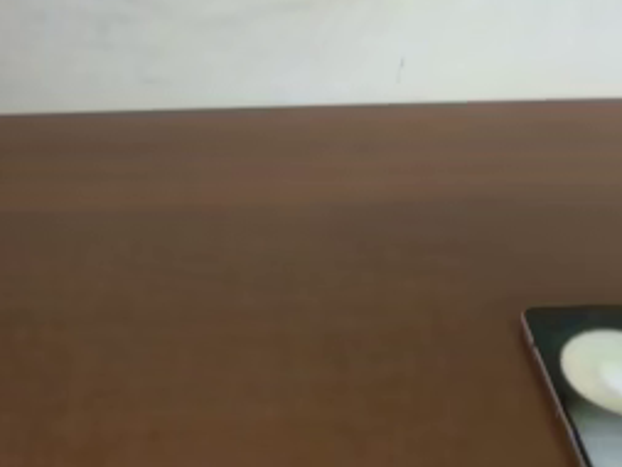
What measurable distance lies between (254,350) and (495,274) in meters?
0.14

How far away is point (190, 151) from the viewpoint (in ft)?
1.79

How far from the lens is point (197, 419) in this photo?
33.5 cm

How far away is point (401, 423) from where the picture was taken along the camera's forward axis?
334 millimetres

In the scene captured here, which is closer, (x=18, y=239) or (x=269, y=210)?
(x=18, y=239)

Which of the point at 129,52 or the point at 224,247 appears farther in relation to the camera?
the point at 129,52

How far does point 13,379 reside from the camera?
0.35 m

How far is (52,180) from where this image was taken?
0.51 metres

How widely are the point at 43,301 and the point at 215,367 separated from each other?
0.10 metres

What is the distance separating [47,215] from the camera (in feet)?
1.55

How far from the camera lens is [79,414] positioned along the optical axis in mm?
336

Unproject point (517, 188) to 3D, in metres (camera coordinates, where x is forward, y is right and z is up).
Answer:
(0.508, 0.131, 0.029)

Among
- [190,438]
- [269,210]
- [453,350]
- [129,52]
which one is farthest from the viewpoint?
[129,52]

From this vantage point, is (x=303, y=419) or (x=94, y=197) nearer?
(x=303, y=419)

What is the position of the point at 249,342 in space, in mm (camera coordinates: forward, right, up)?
(376, -29, -51)

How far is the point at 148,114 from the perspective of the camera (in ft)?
1.96

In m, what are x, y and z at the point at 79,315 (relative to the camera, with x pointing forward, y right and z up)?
(0.392, -0.113, -0.040)

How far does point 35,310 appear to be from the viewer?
39.6 cm

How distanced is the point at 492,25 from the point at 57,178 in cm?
33.1

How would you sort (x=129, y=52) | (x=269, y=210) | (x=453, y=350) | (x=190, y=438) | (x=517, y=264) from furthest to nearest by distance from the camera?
(x=129, y=52)
(x=269, y=210)
(x=517, y=264)
(x=453, y=350)
(x=190, y=438)

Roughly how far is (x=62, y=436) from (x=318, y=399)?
10.6cm

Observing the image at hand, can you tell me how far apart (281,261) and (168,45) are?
22.5 centimetres

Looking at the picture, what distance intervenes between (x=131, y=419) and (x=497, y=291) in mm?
194
